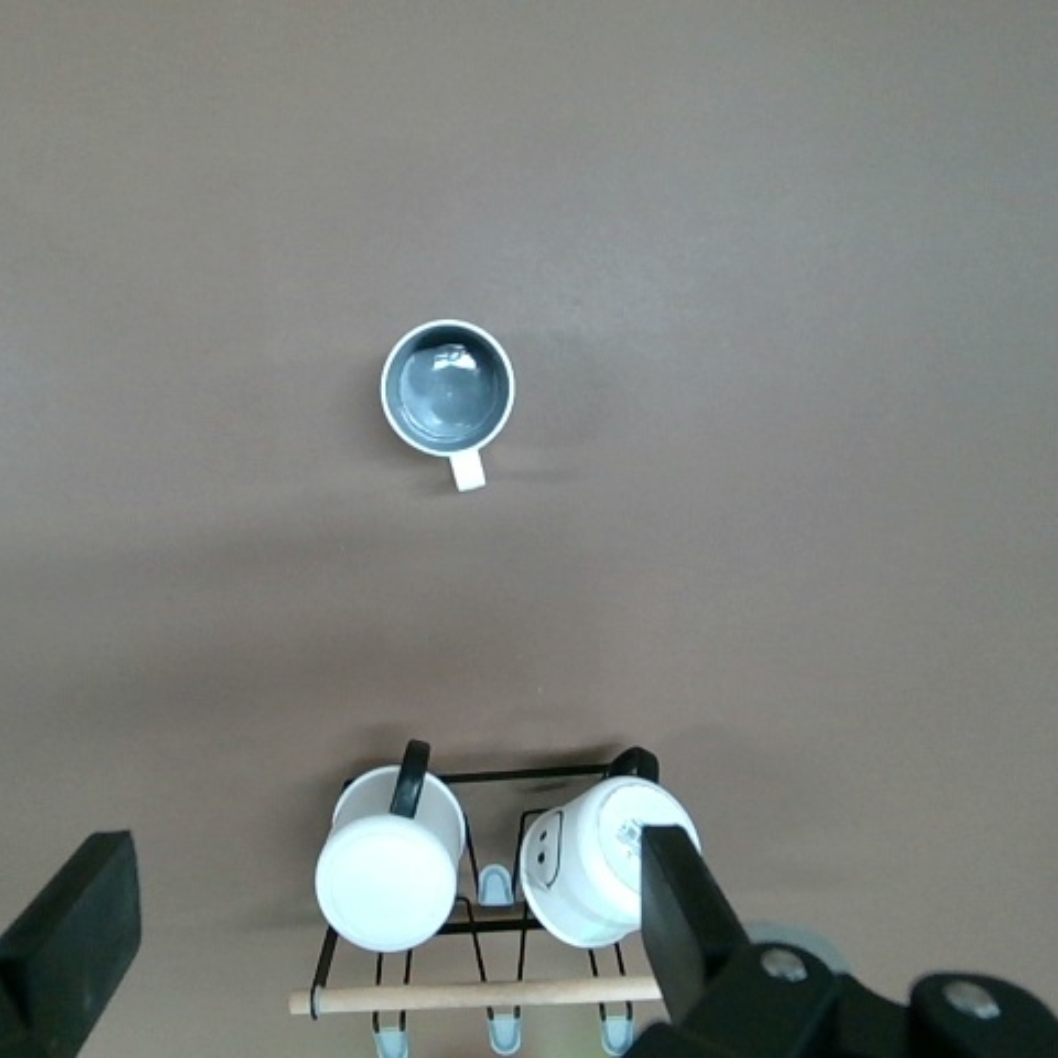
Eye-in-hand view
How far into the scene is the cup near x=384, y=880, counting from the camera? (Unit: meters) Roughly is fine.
Approx. 0.52 meters.
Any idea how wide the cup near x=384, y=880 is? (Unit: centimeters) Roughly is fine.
Approx. 8 centimeters.
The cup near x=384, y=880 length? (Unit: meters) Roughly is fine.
Approx. 0.13 meters.
